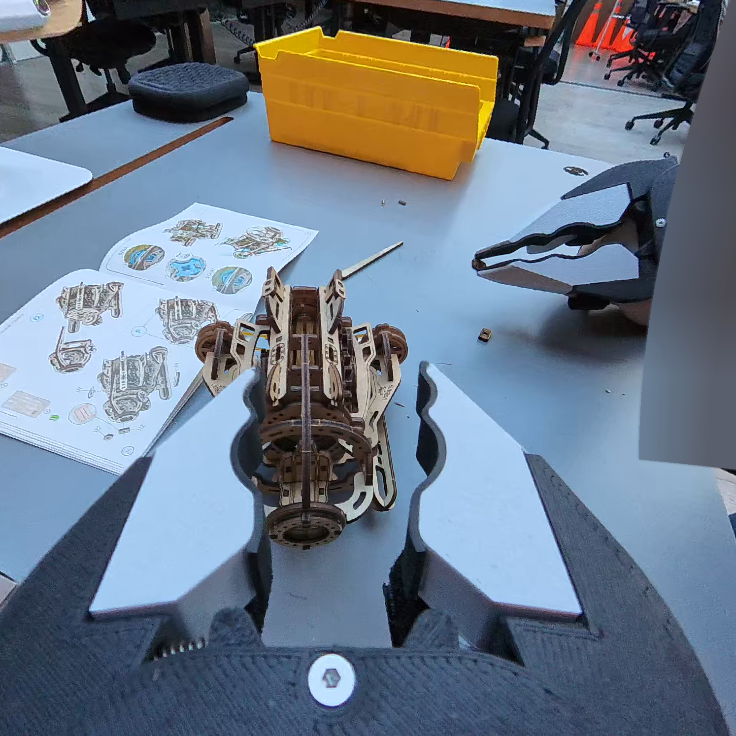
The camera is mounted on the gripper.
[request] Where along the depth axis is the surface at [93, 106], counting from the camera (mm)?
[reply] 2436 mm
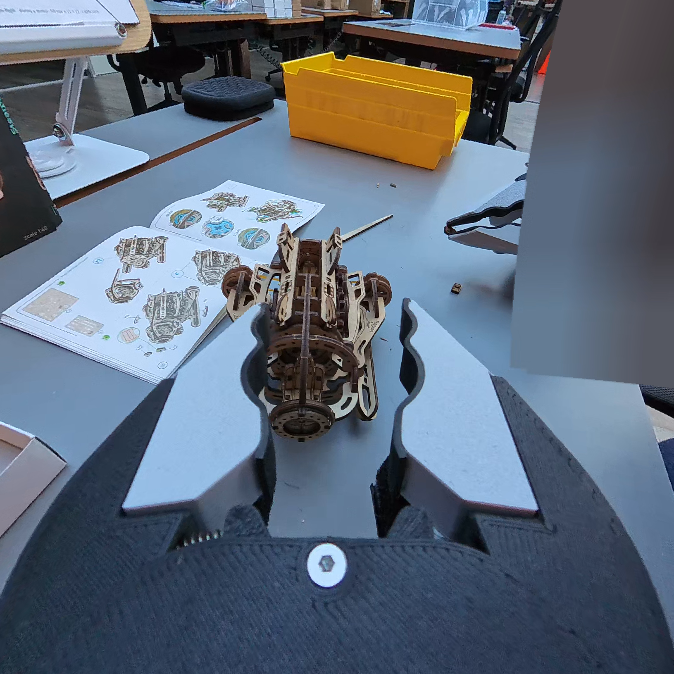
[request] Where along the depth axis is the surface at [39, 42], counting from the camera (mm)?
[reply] 299 mm
